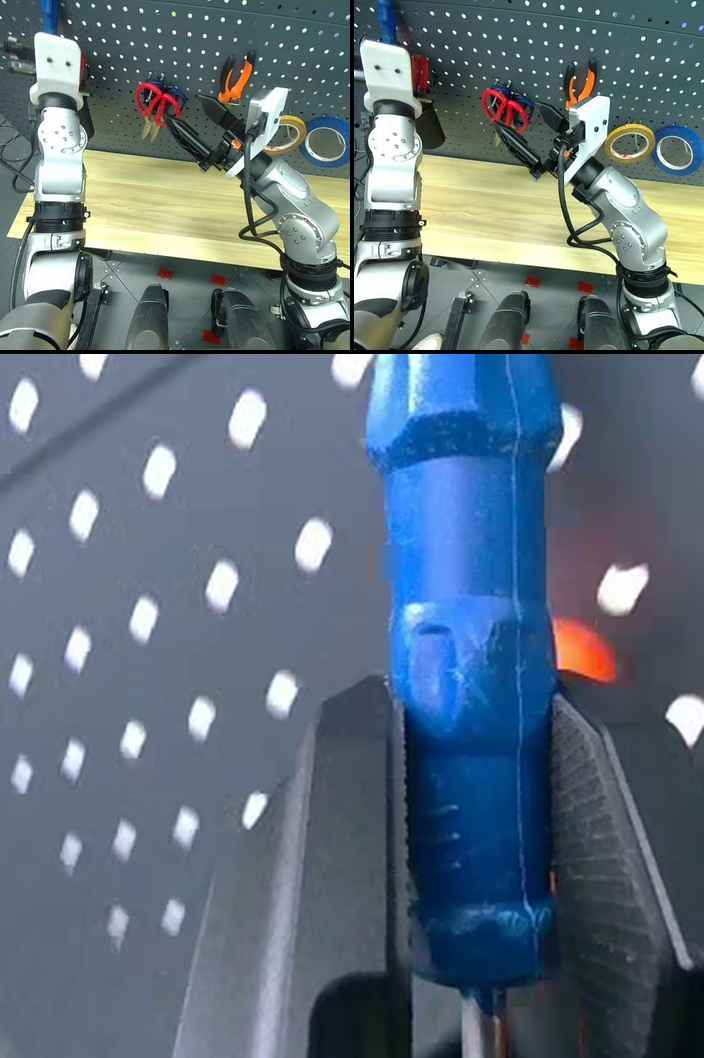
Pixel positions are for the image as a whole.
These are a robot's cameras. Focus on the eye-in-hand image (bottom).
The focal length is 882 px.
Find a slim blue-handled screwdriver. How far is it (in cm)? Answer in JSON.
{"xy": [467, 641], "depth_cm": 8.9}
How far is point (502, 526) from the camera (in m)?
0.09
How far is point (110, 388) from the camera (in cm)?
16.8
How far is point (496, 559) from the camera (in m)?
0.09
